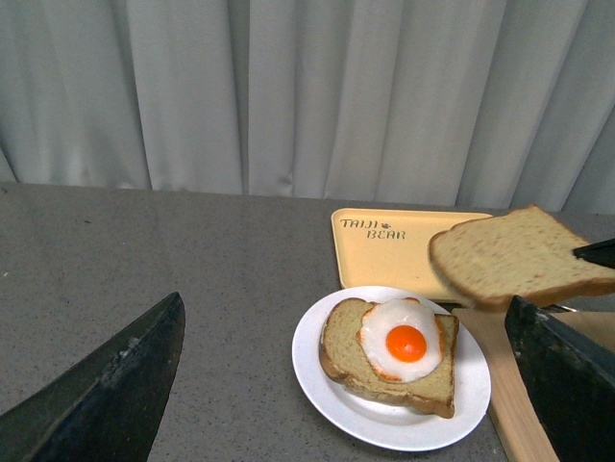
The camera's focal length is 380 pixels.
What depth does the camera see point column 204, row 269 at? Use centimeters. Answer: 54.8 centimeters
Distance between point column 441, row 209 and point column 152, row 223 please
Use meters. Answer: 0.529 meters
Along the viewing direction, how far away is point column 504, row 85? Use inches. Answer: 25.0 inches
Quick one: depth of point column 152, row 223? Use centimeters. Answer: 63.8 centimeters
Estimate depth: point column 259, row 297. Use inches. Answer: 19.9 inches
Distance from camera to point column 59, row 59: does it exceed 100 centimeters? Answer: no
